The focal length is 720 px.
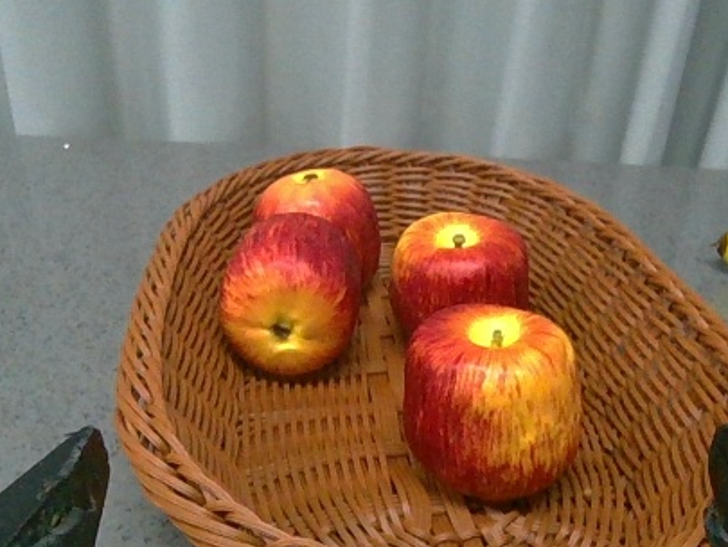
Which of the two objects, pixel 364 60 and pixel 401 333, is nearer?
pixel 401 333

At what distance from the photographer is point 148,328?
0.276m

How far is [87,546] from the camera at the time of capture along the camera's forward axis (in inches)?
3.54

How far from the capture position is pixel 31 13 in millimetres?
623

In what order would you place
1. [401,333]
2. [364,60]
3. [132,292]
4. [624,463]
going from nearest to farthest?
[624,463] → [401,333] → [132,292] → [364,60]

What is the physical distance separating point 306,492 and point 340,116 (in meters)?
0.454

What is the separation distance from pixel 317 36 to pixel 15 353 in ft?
1.347

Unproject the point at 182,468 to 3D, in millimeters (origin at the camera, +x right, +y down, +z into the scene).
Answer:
(-53, 57, 205)

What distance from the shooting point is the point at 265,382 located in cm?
33.6

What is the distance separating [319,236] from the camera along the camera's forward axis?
0.326m

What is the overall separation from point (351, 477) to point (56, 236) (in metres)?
0.305

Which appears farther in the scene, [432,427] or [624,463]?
[624,463]

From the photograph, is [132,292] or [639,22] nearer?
[132,292]

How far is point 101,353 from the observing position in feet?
1.208

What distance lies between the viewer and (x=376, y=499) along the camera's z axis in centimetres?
27.5

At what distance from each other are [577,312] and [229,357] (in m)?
0.179

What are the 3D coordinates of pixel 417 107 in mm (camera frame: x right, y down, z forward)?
(51, -158, 690)

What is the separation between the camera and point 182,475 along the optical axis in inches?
8.08

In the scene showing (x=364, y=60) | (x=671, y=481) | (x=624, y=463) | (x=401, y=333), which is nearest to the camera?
(x=671, y=481)

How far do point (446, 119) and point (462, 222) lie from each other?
367mm

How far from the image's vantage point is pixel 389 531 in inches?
10.31

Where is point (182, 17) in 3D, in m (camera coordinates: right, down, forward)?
(-0.159, -0.223, 0.622)

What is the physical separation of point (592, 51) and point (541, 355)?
0.498 meters
